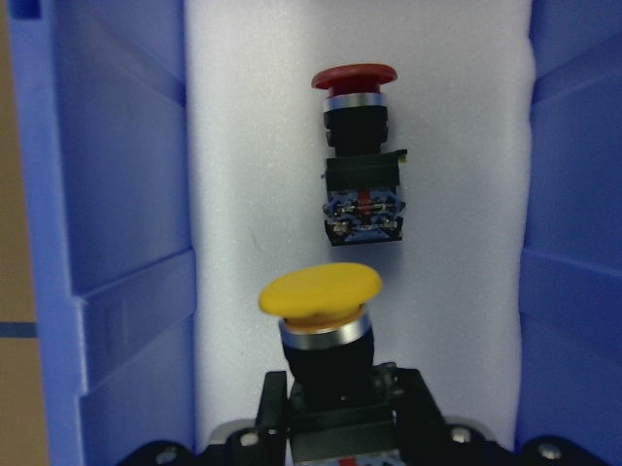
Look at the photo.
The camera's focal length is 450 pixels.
Checking: how far is point (x=228, y=47) from my camera right now? Answer in a sentence.
It's about 0.225 meters away.
Find the distance between point (x=458, y=279) and point (x=227, y=319). Tell me briefly.
About 0.124 meters apart.
Between point (x=589, y=297) and point (x=207, y=347), how far is it? Tell me briefly.
Estimated: 0.181 meters.
Distance between point (x=228, y=47) and point (x=168, y=274) please
Answer in a sentence.
I get 0.116 meters.
If I'm looking through this camera, how far away is point (x=314, y=113)? Answer in a sentence.
The depth is 0.229 meters.
